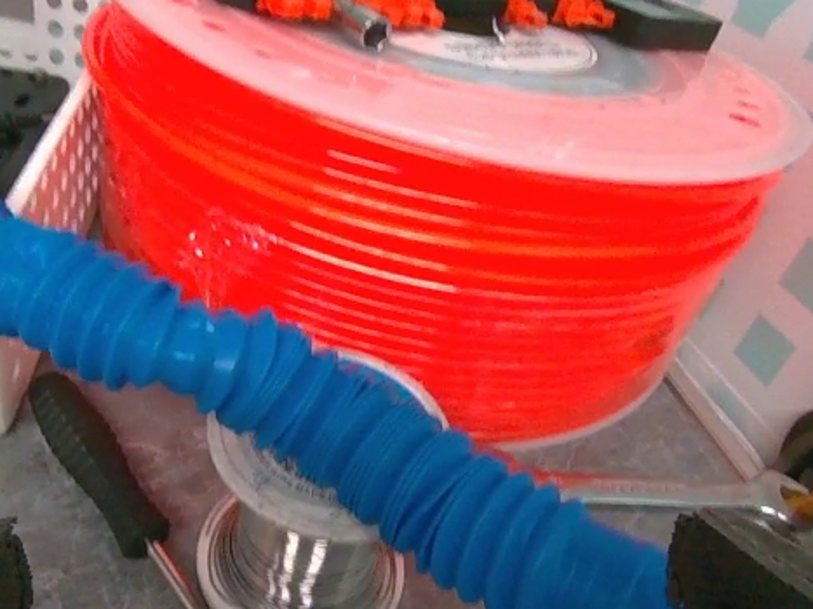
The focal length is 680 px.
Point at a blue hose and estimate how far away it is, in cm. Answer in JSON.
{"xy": [498, 540], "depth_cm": 12.1}
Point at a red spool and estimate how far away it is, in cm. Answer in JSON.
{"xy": [538, 298], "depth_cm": 21.5}
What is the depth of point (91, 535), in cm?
20.3
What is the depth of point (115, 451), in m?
0.211
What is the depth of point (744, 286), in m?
0.379
